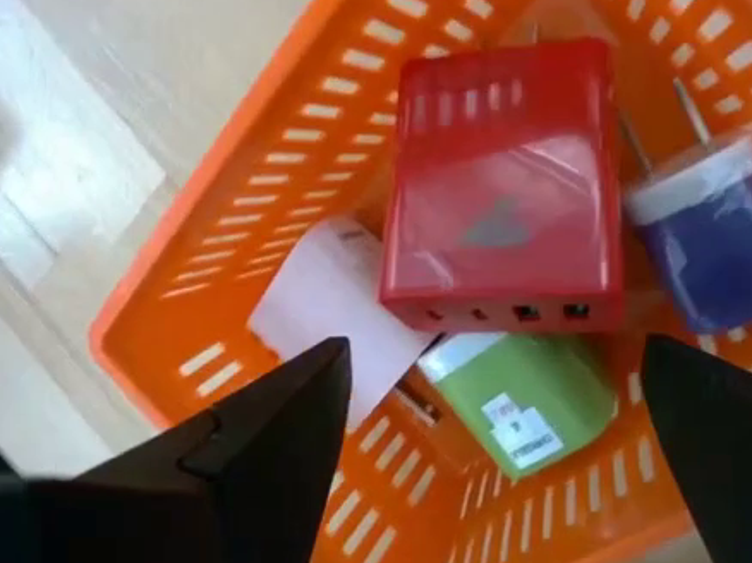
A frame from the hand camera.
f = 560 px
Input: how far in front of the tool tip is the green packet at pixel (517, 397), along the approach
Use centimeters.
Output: 1.6 cm
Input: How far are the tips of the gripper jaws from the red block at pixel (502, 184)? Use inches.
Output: 1.4 in
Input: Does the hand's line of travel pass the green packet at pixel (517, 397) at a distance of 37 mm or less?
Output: Yes
